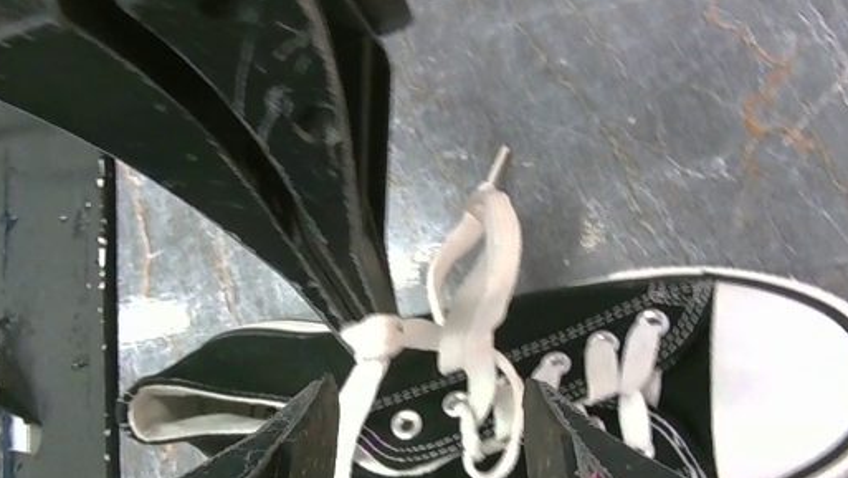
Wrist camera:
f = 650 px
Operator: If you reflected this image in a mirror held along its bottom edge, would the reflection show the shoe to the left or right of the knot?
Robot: right
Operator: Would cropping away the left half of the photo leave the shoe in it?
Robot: yes
